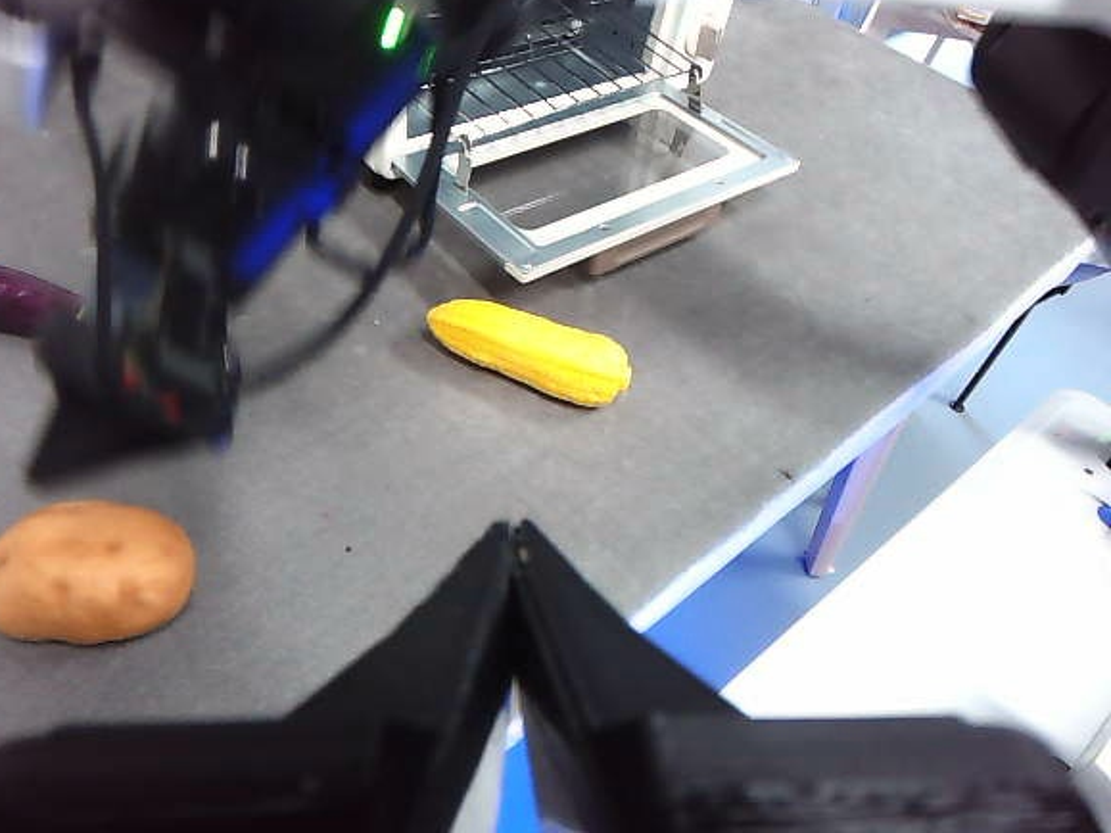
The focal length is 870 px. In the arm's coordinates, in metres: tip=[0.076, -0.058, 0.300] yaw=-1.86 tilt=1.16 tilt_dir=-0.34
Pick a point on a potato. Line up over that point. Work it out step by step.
Potato: pixel (89, 572)
Where the gripper would land: below the picture
Gap right in the picture ≈ -0.158 m
Gap up in the picture ≈ 0.146 m
Picture right, in the arm's axes = (cos(yaw), sin(yaw)) = (cos(-1.86), sin(-1.86)) = (-0.285, -0.958)
Picture up, in the arm's axes = (-sin(yaw), cos(yaw)) = (0.958, -0.285)
Move = gap right * picture right + gap up * picture up = -0.158 * (-0.285, -0.958) + 0.146 * (0.958, -0.285) = (0.185, 0.110) m
Target = tip + move = (0.076, -0.058) + (0.185, 0.110) = (0.261, 0.052) m
Length of the move = sqrt(0.185^2 + 0.110^2) = 0.215 m
Lined up before the move (within 0.02 m)? 0.215 >= 0.02, so no
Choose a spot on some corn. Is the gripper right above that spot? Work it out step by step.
Corn: pixel (580, 367)
Where the gripper would land: below the picture
Gap right in the picture ≈ 0.070 m
Gap up in the picture ≈ 0.309 m
Picture right, in the arm's axes = (cos(yaw), sin(yaw)) = (cos(-1.86), sin(-1.86)) = (-0.285, -0.958)
Picture up, in the arm's axes = (-sin(yaw), cos(yaw)) = (0.958, -0.285)
Move = gap right * picture right + gap up * picture up = 0.070 * (-0.285, -0.958) + 0.309 * (0.958, -0.285) = (0.276, -0.155) m
Target = tip + move = (0.076, -0.058) + (0.276, -0.155) = (0.352, -0.213) m
Length of the move = sqrt(0.276^2 + (-0.155)^2) = 0.317 m
Lined up (within 0.02 m)? 0.317 >= 0.02, so no
